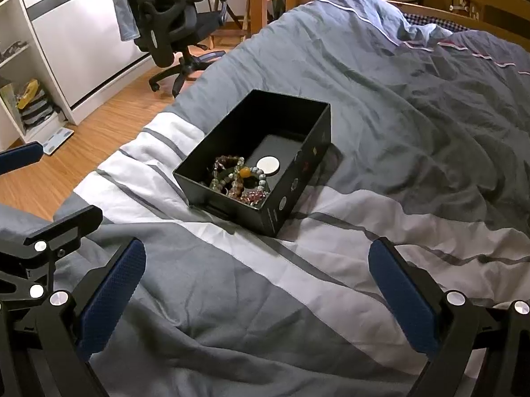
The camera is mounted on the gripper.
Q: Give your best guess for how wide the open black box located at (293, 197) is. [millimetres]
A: 134 millimetres
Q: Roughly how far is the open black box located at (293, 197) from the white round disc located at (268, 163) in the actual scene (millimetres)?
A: 74 millimetres
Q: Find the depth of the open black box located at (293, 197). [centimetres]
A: 31 centimetres
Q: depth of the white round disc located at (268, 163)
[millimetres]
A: 365 millimetres
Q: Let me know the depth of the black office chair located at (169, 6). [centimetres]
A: 129 centimetres
